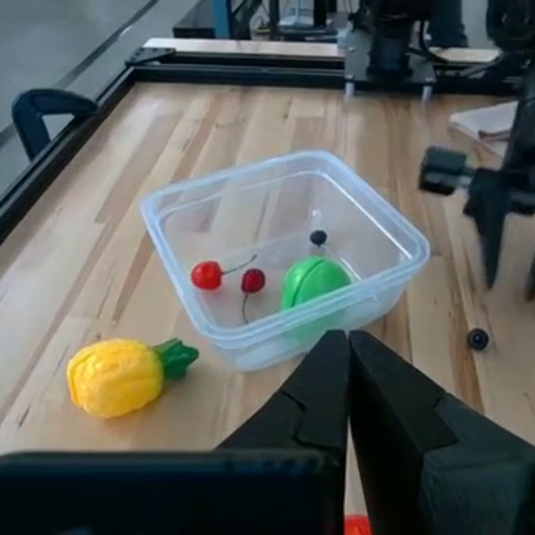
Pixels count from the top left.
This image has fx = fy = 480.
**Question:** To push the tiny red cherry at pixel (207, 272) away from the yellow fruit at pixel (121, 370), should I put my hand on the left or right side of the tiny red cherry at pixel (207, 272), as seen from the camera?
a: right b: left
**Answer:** b: left

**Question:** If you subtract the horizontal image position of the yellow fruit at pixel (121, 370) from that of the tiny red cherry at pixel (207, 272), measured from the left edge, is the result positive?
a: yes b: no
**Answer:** a: yes

